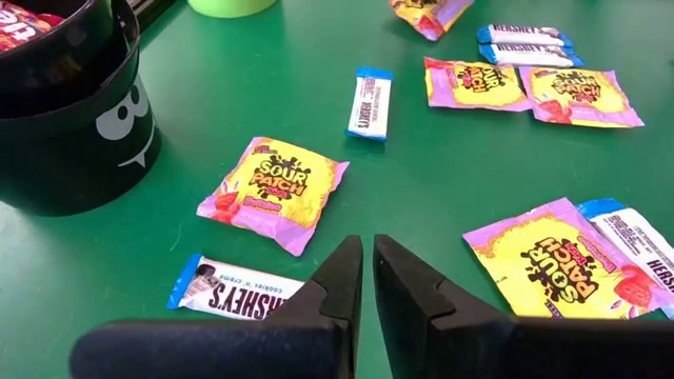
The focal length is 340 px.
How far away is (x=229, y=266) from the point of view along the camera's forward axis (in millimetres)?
198

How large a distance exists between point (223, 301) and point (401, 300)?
14.1 centimetres

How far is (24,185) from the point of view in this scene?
19.6cm

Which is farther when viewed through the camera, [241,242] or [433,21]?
[433,21]

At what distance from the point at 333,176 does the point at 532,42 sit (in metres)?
0.264

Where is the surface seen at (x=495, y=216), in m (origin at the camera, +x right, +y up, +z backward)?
(0.105, -0.016, -0.229)

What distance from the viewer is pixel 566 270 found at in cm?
19.7

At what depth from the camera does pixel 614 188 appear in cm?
24.2

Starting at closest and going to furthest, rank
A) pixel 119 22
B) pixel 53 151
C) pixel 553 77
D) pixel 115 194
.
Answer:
pixel 53 151
pixel 119 22
pixel 115 194
pixel 553 77

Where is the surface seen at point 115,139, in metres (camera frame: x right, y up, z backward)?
(-0.138, 0.033, -0.209)

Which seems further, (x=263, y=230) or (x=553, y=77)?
(x=553, y=77)

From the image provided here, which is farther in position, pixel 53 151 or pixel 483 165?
pixel 483 165

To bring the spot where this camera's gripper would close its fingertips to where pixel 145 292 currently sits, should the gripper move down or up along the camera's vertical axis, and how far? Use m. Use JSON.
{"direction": "down", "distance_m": 0.039}

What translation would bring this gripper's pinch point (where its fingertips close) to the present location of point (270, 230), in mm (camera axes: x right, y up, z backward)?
(-53, -4, -102)

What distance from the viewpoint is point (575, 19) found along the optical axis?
381 mm

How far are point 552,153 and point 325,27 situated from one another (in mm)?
256

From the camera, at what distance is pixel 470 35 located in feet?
1.186

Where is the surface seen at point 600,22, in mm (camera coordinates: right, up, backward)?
(293, 190, -378)

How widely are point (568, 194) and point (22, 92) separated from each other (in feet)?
1.056

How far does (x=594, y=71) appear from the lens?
325mm

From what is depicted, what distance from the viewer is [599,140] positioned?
270mm

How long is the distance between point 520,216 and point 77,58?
0.889 ft

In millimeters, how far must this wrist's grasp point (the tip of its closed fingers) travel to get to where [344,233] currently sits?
112

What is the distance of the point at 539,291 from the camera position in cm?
19.1

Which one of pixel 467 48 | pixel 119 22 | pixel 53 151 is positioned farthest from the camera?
pixel 467 48

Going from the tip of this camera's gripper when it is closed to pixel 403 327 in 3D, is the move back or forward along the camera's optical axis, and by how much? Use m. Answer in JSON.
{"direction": "back", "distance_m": 0.036}

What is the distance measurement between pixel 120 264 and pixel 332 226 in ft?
0.435
